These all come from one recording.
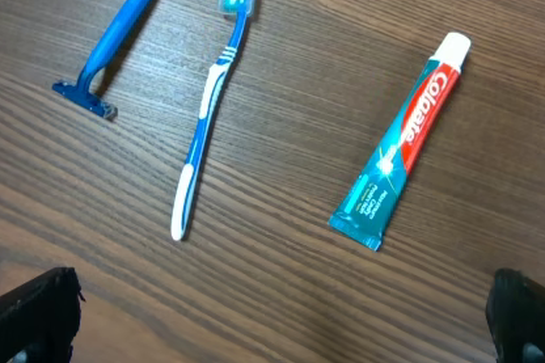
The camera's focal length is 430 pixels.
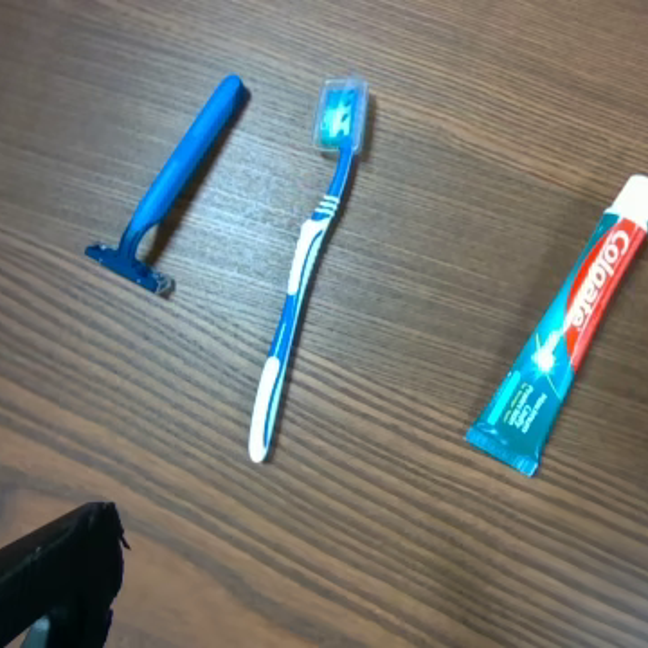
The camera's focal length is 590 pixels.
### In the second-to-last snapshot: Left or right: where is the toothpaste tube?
Right.

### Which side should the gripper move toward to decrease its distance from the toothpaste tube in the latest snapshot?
Right.

